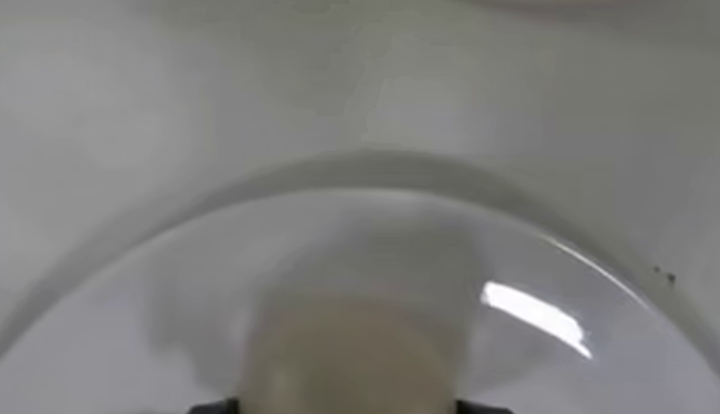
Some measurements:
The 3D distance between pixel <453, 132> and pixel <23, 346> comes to 182 mm.
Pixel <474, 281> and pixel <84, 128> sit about 163 mm from each other.
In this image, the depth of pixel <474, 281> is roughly 241 mm.
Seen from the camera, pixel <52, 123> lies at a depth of 246 mm.
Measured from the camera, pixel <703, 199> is 276 mm away.
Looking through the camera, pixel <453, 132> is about 268 mm away.
